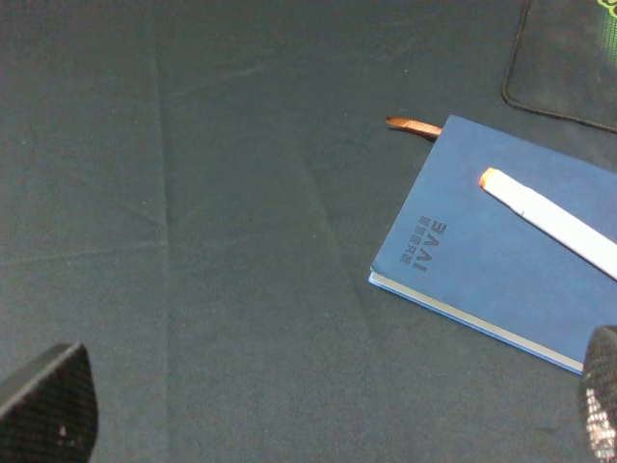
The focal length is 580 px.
Prompt: How far left or right should I steer the arm to line up with the pen at column 527, row 203? Answer in centimeters.
Response: right: 14.0

Prompt: Left of the end effector or right of it, where's the notebook?
Response: right

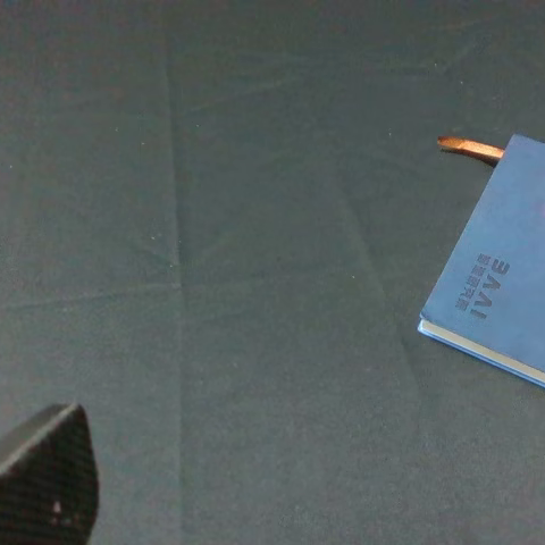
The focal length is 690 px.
Prompt: How far left or right should I steer the arm to line up with the notebook? Answer in centimeters.
Response: right: 9.3

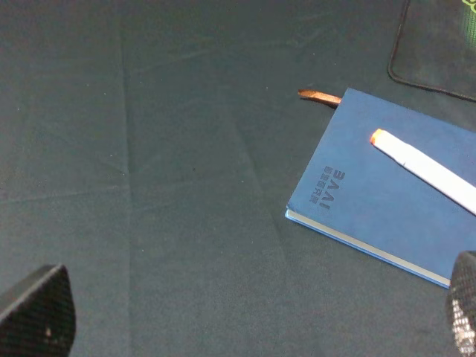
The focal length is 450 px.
Prompt: How far left or right should I steer the arm to line up with the notebook? Answer in centimeters.
Response: right: 9.3

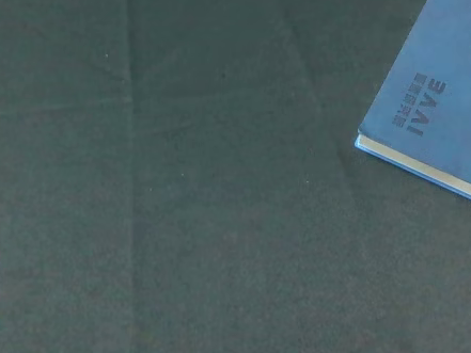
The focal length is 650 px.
Prompt: How far left or right should I steer the arm to line up with the notebook? Answer in centimeters.
Response: right: 13.4

